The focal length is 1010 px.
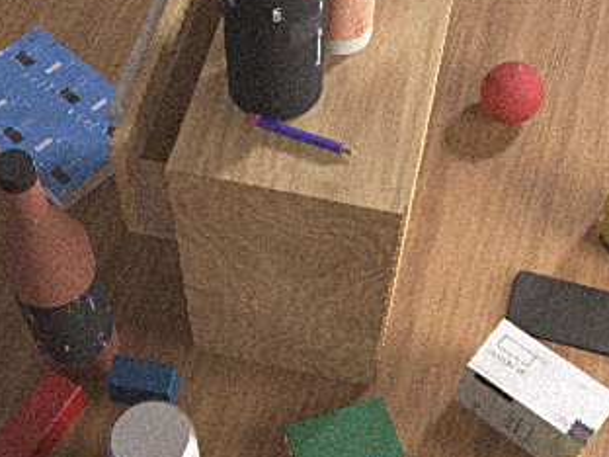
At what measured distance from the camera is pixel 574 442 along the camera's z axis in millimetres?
882

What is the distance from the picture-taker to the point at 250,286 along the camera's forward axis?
87.9 centimetres

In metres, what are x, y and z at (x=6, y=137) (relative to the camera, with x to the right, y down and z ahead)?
(-0.328, -0.100, 1.120)

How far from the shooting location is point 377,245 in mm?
782

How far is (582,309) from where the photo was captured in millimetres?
1034

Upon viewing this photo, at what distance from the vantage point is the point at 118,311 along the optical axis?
103.1cm

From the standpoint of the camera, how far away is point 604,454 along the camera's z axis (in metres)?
0.955

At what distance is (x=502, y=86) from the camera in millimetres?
1131

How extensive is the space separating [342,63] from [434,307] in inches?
12.78

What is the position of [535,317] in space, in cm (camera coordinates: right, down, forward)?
(23.8, 9.1, 102.8)

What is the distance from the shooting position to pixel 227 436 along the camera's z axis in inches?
37.72

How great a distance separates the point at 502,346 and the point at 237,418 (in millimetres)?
264

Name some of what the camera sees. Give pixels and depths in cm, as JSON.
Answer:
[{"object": "box", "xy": [533, 395], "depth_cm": 90.4}, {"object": "phone", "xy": [584, 317], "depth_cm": 102.9}]
